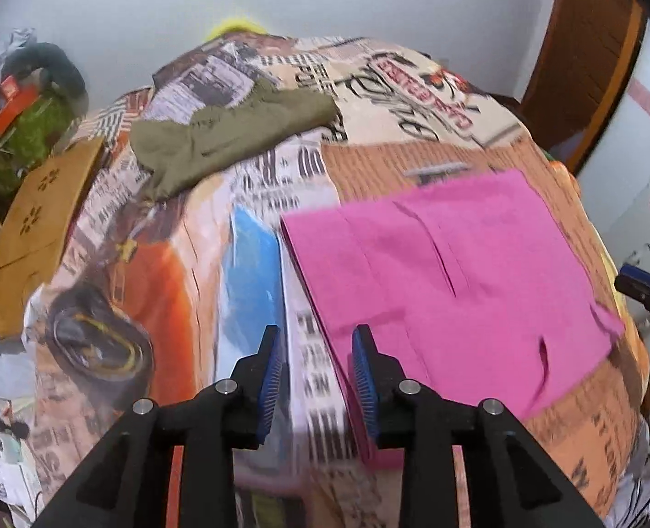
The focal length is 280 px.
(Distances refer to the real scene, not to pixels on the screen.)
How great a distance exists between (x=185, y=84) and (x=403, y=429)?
69.2 centimetres

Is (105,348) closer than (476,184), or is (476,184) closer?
(105,348)

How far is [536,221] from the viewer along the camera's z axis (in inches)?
10.41

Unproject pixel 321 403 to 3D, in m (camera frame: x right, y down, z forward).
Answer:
(-0.001, 0.078, 0.145)

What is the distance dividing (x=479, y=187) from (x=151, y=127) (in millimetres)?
499

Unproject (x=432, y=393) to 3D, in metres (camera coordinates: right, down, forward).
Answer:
(0.033, 0.039, 0.074)

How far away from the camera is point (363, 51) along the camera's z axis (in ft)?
1.703

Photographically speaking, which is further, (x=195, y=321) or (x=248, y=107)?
(x=248, y=107)

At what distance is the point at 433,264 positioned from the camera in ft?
0.661

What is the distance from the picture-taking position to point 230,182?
29.5cm

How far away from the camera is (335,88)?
0.486m

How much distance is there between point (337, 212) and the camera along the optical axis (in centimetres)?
21.4

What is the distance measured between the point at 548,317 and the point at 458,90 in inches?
18.82

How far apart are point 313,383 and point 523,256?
235 mm

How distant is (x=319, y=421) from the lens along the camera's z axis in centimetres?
13.9

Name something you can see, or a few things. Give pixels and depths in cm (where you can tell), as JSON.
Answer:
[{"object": "wooden door", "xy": [591, 60]}, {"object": "olive garment", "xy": [234, 138], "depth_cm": 34.1}, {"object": "brown board", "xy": [37, 229]}, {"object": "newspaper-print bedspread", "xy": [316, 183], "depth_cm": 29.6}]

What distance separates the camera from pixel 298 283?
20.1 cm

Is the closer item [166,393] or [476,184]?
[166,393]
